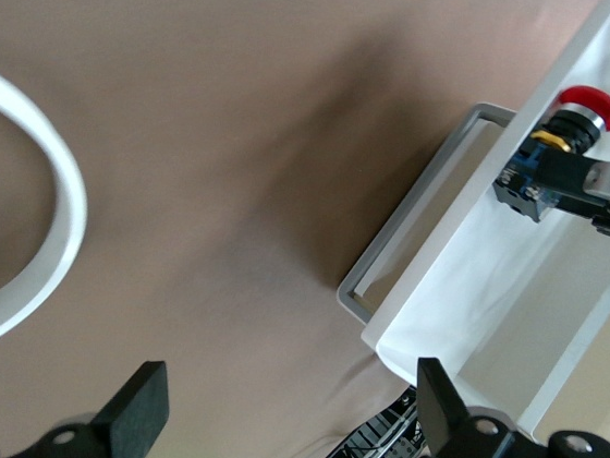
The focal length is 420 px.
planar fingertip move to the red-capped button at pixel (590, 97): 18.9 centimetres to the right / 12.5 centimetres up
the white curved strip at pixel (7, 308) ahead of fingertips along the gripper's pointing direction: 5.9 centimetres
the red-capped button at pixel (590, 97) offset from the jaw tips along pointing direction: 12.5 centimetres
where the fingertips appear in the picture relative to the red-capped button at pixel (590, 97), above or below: below
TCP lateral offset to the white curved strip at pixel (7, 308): 15.8 centimetres to the left
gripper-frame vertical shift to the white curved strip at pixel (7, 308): 0.4 centimetres up
